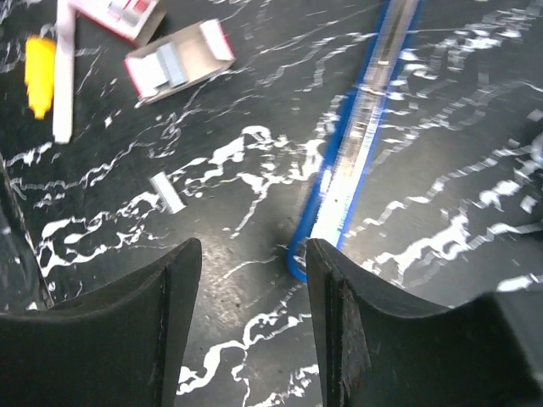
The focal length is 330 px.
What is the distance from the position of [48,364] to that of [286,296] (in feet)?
0.71

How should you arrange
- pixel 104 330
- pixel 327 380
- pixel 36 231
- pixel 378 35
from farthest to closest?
pixel 36 231 → pixel 378 35 → pixel 327 380 → pixel 104 330

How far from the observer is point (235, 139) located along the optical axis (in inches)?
10.54

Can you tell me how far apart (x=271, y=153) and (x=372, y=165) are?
0.261 ft

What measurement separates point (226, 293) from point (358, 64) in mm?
210

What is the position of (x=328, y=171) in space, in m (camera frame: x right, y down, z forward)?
(0.042, -0.026, 0.251)

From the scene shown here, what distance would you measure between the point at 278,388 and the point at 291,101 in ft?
0.74

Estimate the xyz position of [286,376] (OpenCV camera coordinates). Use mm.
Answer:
(11, 131, 255)

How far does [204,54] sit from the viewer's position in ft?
0.89

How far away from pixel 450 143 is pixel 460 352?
252mm

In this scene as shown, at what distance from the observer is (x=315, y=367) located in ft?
0.83

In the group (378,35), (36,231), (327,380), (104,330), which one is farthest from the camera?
(36,231)

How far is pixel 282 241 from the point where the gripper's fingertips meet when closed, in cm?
11.3

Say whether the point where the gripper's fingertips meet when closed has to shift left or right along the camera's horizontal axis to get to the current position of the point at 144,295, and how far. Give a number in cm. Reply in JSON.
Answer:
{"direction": "left", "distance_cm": 2.3}

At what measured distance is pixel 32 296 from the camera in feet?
0.89

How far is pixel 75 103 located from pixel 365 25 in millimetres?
247

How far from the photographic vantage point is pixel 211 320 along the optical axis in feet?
0.86

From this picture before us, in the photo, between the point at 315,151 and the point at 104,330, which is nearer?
the point at 104,330

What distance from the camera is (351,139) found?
0.24 metres

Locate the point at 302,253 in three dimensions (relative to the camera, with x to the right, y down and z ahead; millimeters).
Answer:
(23, 35, 250)

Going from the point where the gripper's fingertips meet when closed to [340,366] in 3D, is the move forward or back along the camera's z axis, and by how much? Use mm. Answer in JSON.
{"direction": "back", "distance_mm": 58}

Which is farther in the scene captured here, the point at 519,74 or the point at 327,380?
the point at 519,74

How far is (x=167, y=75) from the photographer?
0.26 metres

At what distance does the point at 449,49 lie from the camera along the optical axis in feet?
0.86

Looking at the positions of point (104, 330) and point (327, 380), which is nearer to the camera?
point (104, 330)

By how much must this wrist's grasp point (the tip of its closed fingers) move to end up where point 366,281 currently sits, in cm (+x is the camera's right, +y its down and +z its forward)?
(3.4, 0.4, -5.7)

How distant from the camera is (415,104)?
0.26 m
